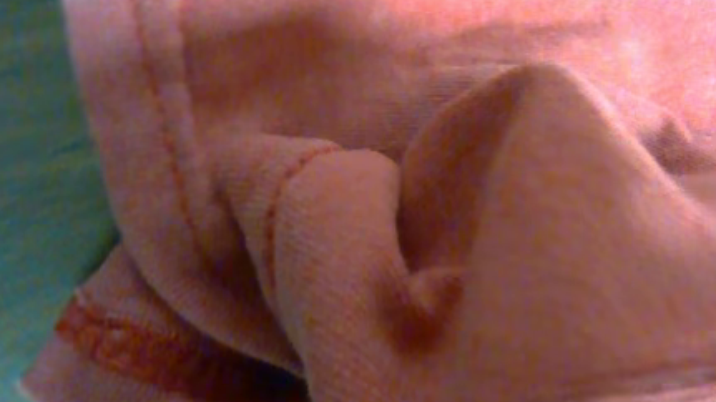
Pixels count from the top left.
<question>From this vantage point, how far off is pixel column 348, row 133?</question>
<answer>10.1 cm</answer>
<question>What's the distance from my viewpoint to pixel column 163, row 228?</question>
<answer>9.0 cm</answer>
<question>How much is the distance from pixel column 7, row 354 to pixel column 35, row 9?</question>
<answer>5.3 cm</answer>
